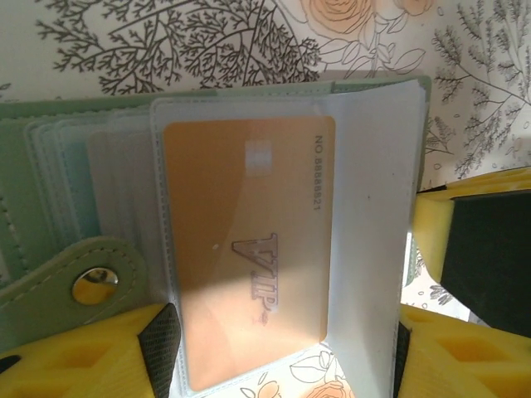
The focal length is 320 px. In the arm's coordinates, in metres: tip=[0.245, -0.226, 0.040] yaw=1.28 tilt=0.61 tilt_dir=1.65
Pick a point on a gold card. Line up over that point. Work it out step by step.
Gold card: pixel (249, 249)
Spot straight below the gripper: (245, 292)
Gap right in the picture ≈ 0.002 m
Gap up in the picture ≈ 0.015 m
Picture right, in the arm's axes = (cos(yaw), sin(yaw)) = (cos(1.28), sin(1.28)) = (0.287, 0.958)
Picture up, in the arm's axes = (-sin(yaw), cos(yaw)) = (-0.958, 0.287)
Move = gap right × picture right + gap up × picture up = 0.002 × (0.287, 0.958) + 0.015 × (-0.958, 0.287) = (-0.014, 0.006) m
Goal = tip + move = (0.245, -0.226) + (-0.014, 0.006) = (0.231, -0.220) m
Length of the move = √((-0.014)² + 0.006²) = 0.015 m
Lined up before the move (within 0.02 m)? 0.015 < 0.02, so yes
